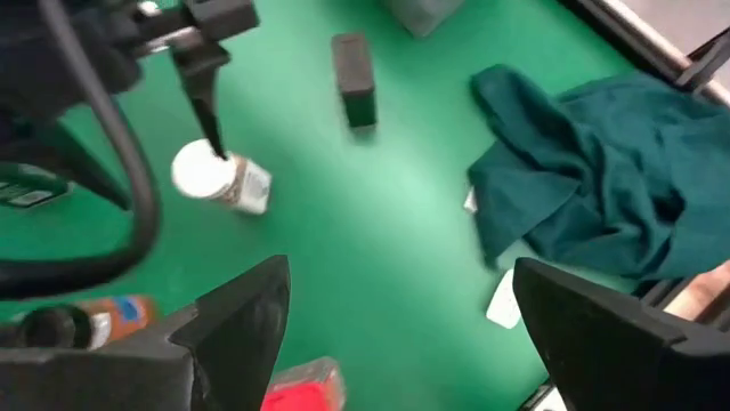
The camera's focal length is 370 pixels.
Question: Can you see if the teal cloth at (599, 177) is left of the fingertips?
(A) No (B) Yes
Answer: A

Question: After going 0.13 m forward, am I still short of the teal cloth?
(A) Yes (B) No
Answer: A

